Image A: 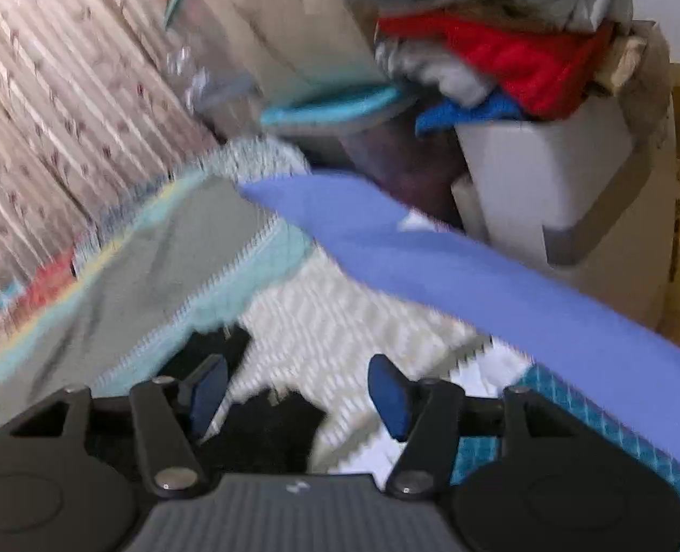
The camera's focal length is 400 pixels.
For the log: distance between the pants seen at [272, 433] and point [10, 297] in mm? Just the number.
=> 1165
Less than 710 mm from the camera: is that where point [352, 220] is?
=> Yes
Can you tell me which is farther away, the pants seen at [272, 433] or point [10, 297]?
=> point [10, 297]
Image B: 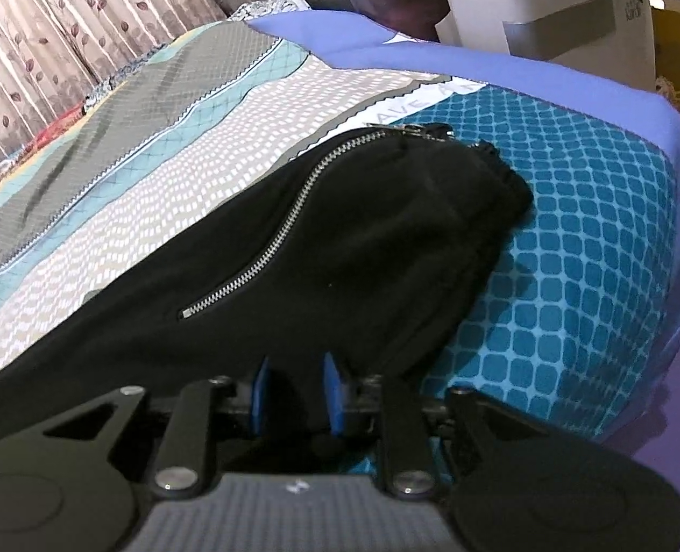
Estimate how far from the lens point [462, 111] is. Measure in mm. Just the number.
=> 259
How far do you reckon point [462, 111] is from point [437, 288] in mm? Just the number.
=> 174
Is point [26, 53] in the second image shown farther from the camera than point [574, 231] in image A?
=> Yes
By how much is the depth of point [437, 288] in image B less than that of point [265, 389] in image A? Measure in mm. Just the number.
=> 224
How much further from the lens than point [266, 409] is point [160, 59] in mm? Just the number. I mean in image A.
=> 715
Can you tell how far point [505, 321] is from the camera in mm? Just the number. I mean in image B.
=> 147
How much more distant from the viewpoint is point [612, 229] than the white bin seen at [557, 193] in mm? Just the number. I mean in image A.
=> 53
